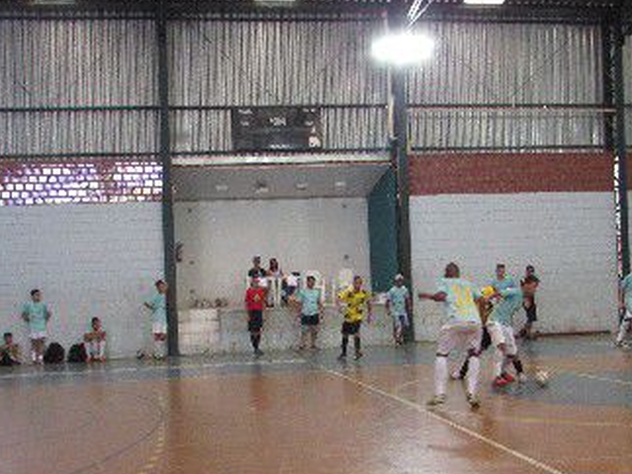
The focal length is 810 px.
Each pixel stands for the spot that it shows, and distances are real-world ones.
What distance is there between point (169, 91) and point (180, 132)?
1.25m

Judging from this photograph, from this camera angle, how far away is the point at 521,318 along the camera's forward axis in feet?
86.1

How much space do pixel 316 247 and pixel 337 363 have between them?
8868 millimetres

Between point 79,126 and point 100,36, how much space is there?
8.92ft

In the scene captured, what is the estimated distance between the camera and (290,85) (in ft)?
82.6

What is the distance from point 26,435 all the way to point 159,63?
16573mm

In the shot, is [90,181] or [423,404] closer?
[423,404]

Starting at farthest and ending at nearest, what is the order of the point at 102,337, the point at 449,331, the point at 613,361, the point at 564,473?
the point at 102,337 → the point at 613,361 → the point at 449,331 → the point at 564,473

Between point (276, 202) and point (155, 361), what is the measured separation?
7.29 metres

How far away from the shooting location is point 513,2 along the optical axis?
83.3 feet

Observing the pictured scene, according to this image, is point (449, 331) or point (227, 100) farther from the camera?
point (227, 100)

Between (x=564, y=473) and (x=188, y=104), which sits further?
(x=188, y=104)

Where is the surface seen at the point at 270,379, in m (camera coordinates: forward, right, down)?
(15.40, -0.87, 2.73)

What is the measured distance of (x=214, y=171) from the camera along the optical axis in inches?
973

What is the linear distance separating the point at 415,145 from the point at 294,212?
4.47 m

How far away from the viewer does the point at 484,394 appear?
11863 mm

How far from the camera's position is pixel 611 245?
26.4m

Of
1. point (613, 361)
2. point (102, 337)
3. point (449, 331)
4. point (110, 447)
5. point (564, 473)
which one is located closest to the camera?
point (564, 473)

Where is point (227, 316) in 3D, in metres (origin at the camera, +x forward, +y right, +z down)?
(24.61, -2.70, 2.44)

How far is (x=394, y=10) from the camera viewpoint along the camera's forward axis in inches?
995

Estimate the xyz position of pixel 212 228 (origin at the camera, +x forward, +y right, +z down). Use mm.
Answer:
(26303, -3373, -262)

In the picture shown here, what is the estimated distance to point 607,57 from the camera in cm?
2672

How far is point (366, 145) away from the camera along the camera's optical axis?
25327mm
